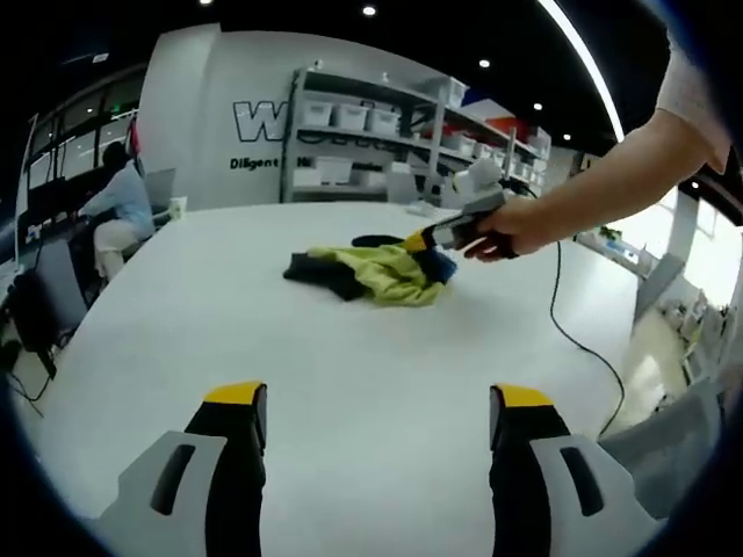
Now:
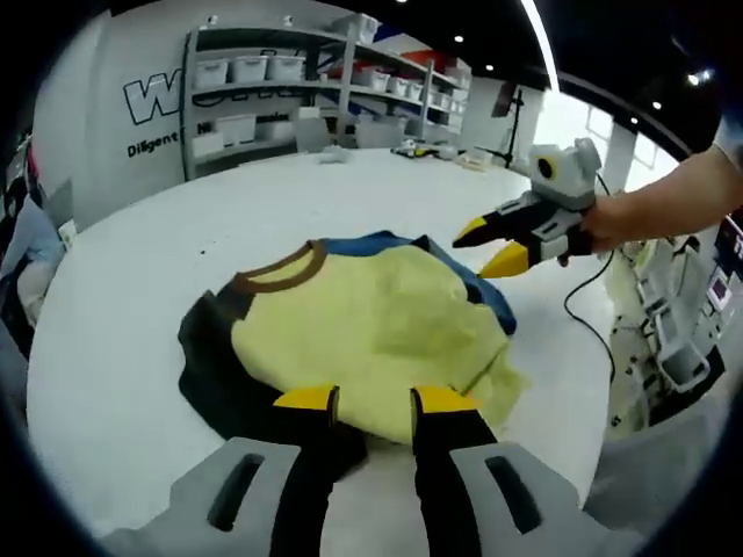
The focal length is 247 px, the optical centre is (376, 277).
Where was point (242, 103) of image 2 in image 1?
[340, 147]
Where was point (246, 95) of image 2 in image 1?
[345, 141]
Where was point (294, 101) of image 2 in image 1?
[388, 155]
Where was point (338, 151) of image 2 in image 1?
[423, 205]
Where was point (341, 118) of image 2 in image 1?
[430, 178]
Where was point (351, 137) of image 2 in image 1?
[436, 197]
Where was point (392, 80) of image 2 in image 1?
[478, 146]
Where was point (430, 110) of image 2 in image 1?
[511, 180]
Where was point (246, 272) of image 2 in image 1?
hidden
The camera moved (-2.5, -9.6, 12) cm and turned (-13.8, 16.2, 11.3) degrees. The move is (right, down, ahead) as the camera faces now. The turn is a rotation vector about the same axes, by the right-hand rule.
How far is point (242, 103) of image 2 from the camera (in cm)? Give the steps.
Match in image 1: (340, 147)
Lens distortion: too large to triangulate
Estimated depth ≈ 172.9 cm
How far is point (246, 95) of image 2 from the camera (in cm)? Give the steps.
Match in image 1: (345, 141)
Lens distortion: too large to triangulate
Estimated depth ≈ 170.8 cm
